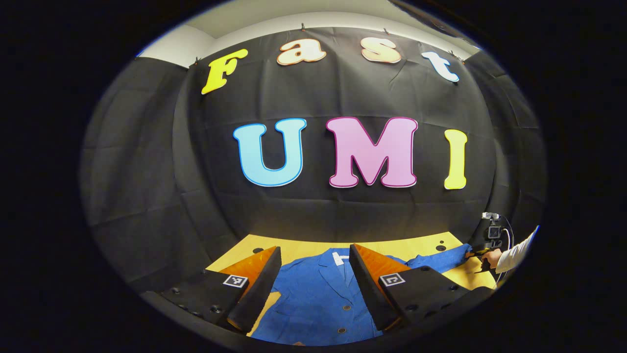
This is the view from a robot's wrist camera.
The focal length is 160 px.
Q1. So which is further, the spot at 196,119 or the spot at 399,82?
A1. the spot at 196,119

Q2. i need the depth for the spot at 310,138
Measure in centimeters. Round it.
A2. 60 cm

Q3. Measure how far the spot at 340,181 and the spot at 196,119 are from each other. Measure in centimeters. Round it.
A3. 87 cm

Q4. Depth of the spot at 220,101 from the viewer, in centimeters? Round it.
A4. 60 cm

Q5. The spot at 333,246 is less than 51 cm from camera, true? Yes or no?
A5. no

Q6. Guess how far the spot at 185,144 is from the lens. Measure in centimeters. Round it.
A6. 68 cm

